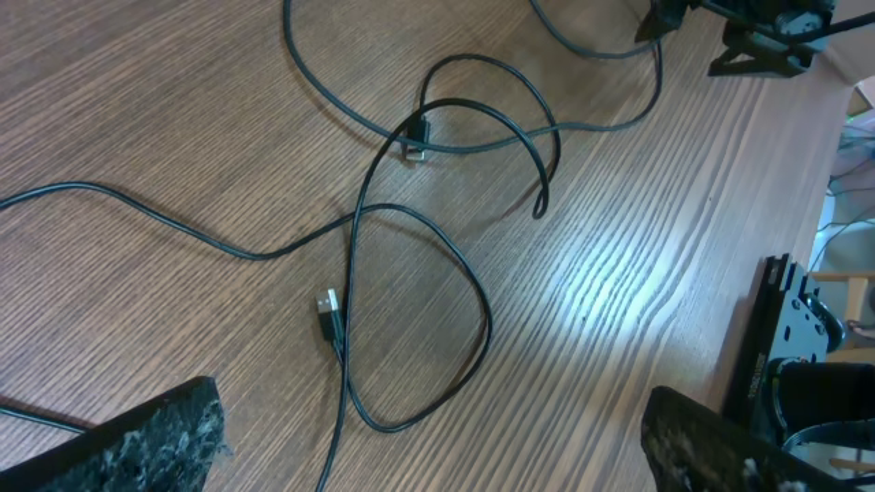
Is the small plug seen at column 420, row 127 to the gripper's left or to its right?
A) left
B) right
A) left
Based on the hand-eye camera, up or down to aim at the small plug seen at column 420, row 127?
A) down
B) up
B) up
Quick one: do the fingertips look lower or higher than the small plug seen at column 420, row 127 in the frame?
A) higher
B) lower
B) lower
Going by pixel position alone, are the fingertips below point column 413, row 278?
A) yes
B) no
A) yes
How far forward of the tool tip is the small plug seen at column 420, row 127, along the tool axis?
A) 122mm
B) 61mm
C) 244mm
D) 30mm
C) 244mm
